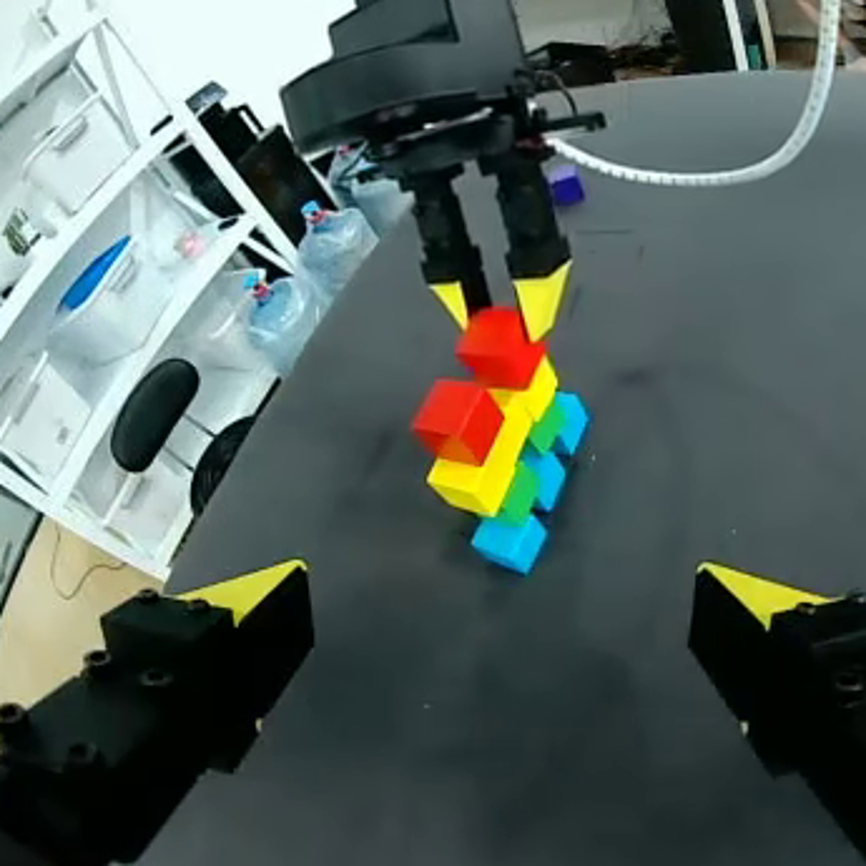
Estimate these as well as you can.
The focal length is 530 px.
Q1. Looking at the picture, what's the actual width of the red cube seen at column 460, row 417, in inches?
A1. 1.5 in

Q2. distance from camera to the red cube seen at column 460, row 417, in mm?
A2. 251 mm

